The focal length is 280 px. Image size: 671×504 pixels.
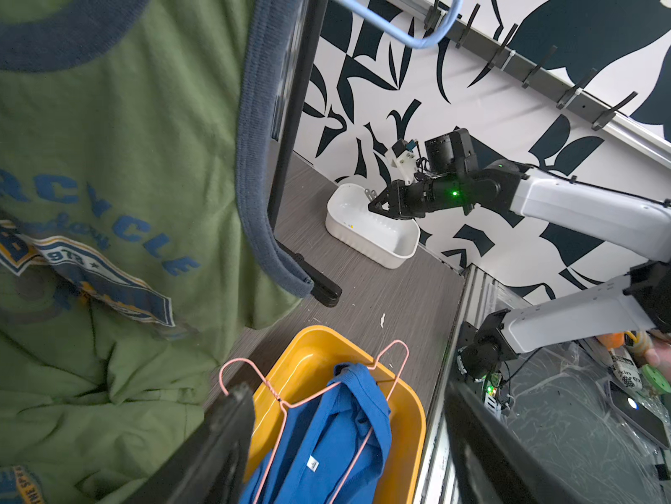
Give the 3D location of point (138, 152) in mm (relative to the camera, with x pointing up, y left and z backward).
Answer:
(53, 112, -162)

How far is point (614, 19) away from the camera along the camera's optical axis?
1.458ft

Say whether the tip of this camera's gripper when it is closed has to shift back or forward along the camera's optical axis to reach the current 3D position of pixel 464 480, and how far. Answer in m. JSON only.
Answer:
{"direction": "back", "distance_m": 0.017}

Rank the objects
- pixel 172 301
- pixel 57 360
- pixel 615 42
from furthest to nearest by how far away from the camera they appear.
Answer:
pixel 615 42 → pixel 57 360 → pixel 172 301

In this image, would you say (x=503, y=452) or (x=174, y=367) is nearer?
(x=503, y=452)

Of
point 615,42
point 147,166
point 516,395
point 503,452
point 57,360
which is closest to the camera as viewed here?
point 503,452

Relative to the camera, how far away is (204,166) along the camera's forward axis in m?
0.170

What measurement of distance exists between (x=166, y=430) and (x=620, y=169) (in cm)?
88.6

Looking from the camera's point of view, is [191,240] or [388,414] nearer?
[191,240]

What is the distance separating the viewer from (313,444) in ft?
1.355

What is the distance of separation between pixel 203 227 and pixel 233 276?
0.206 feet

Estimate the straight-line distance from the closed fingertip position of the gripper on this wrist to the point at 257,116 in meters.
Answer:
0.134

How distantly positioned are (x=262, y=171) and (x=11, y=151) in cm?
13.5

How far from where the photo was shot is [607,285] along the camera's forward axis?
39.8cm

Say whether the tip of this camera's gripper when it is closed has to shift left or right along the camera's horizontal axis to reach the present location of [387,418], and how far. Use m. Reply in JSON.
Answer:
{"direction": "right", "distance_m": 0.077}

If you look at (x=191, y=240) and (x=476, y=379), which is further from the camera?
(x=476, y=379)

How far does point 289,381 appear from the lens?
48.8cm

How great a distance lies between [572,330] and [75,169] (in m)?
0.612

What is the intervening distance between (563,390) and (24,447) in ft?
3.067

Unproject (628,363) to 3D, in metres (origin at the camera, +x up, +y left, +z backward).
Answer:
(-0.277, -0.776, -0.727)

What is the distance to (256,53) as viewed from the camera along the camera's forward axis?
0.126 m

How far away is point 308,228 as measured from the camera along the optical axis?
0.719 m

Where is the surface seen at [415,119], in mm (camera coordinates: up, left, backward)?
(311, -202, -689)

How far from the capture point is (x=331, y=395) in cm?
44.6

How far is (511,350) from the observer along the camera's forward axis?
51.9 cm

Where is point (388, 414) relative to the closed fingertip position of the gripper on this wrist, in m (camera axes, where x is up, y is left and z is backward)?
(-0.205, -0.085, -0.378)

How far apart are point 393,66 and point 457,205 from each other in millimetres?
386
